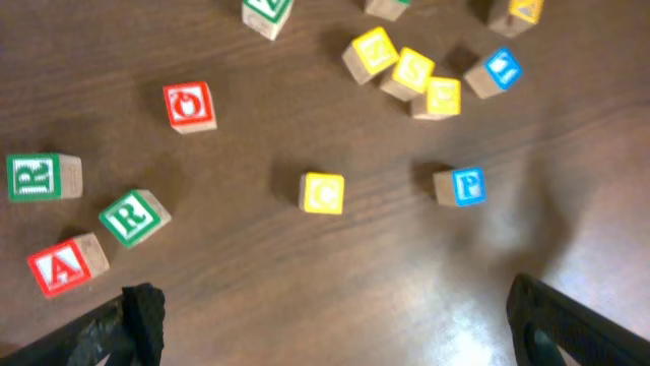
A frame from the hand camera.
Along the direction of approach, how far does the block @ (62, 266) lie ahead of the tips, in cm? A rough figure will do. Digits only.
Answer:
10
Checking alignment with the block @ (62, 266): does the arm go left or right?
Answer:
left
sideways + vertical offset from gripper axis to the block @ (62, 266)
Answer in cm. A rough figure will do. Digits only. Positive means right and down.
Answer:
(-18, 7)
